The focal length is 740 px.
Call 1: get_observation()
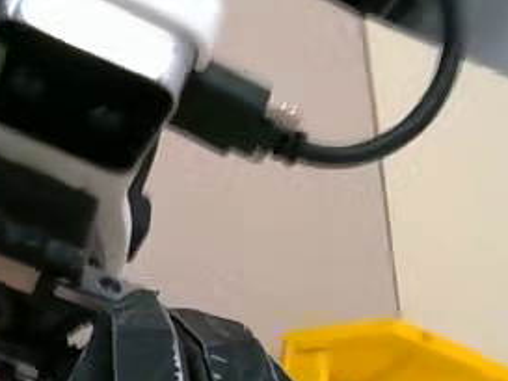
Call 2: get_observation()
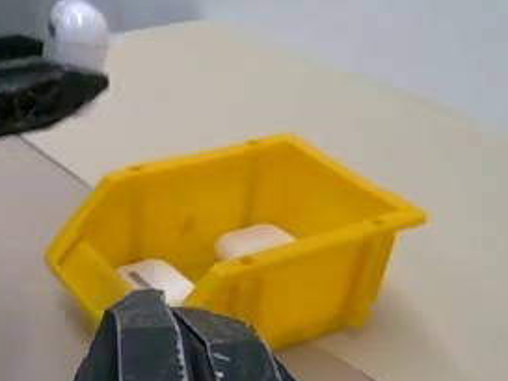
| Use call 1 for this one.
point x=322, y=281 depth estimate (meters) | 0.499 |
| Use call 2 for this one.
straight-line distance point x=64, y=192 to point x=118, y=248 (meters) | 0.158 |
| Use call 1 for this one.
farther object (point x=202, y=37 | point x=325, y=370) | point x=325, y=370 |
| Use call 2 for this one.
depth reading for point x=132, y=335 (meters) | 0.074 |
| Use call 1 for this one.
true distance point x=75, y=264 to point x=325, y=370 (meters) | 0.273 |
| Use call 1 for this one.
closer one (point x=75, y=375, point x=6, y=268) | point x=75, y=375 |
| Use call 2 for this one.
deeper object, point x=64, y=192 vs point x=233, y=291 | point x=64, y=192 |
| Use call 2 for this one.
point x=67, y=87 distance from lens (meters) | 0.301 |
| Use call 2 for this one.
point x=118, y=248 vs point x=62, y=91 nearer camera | point x=62, y=91 |
